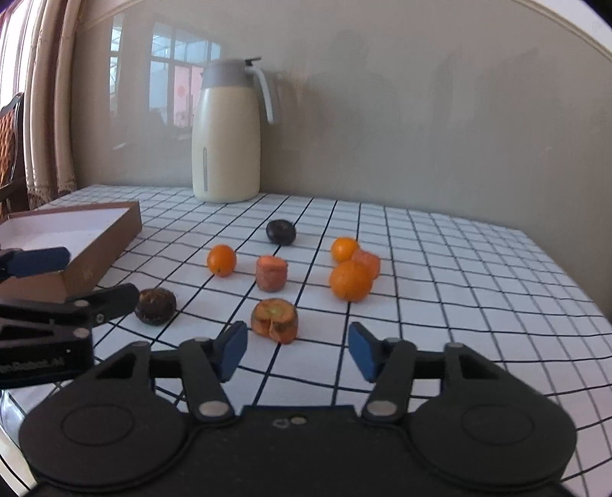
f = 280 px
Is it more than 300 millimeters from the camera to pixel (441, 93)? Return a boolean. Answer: True
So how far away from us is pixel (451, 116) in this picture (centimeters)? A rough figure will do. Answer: Roughly 44 centimeters from the viewpoint.
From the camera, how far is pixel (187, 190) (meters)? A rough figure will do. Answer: Roughly 0.58 meters.
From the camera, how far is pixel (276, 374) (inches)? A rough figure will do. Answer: Roughly 7 inches from the viewpoint.
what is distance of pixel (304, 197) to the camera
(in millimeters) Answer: 553 millimeters.
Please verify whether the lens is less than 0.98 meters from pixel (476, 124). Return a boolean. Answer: True
